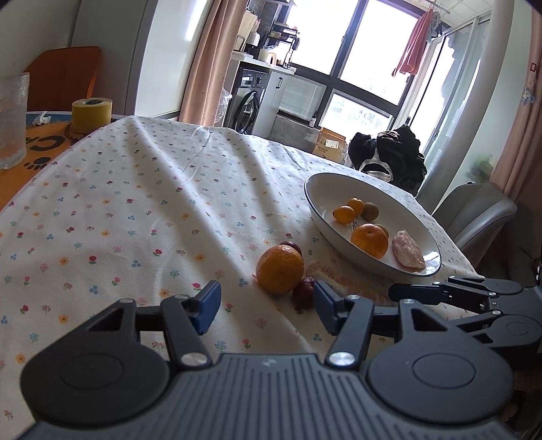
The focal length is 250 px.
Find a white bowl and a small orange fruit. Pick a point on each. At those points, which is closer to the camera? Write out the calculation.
White bowl: pixel (328, 191), depth ≈ 34.4 cm
Small orange fruit: pixel (345, 214), depth ≈ 31.1 cm
Compare the depths: 31.1 < 34.4
Answer: small orange fruit
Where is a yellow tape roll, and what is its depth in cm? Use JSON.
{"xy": [91, 113], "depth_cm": 31.9}
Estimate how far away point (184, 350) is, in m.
0.061
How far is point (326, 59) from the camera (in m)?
2.303
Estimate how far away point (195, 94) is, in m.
1.054
